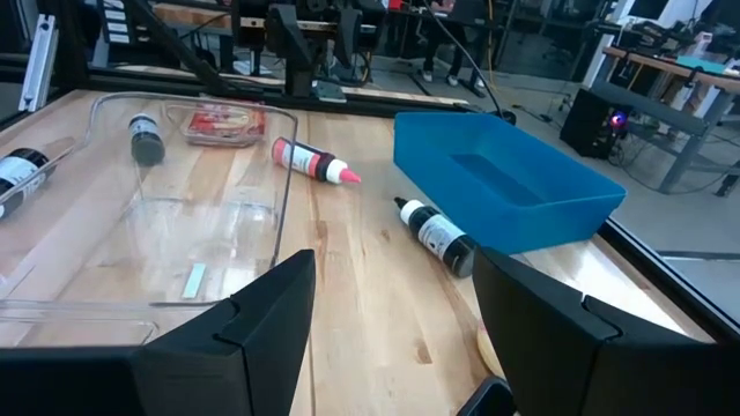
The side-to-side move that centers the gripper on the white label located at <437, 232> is 6 centimetres right.
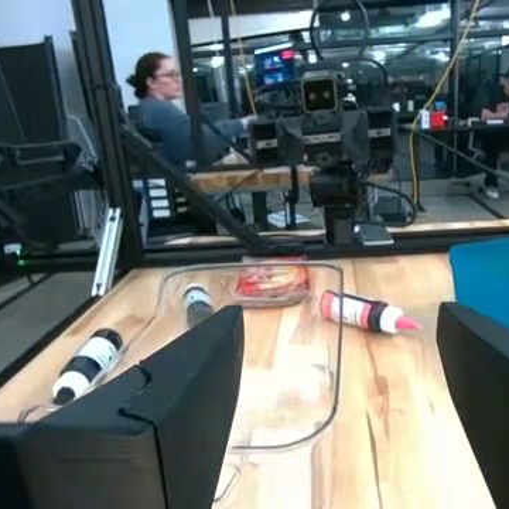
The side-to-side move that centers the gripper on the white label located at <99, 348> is 22 centimetres left.
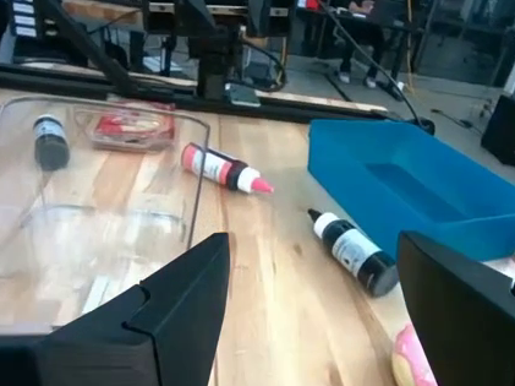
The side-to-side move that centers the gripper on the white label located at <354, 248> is 5 centimetres right.
